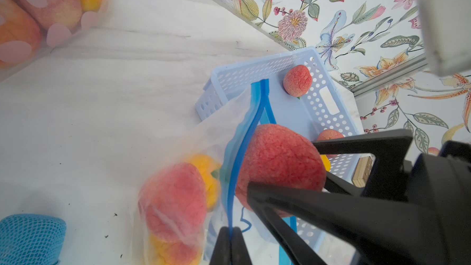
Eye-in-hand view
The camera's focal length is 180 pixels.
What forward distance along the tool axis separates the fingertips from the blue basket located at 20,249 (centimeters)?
1.5

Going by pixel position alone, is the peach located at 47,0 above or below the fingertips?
above

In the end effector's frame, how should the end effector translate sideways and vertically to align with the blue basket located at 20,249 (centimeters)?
14.5 left / 3.1 down

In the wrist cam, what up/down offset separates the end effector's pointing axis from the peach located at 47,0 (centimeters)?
12.1 up

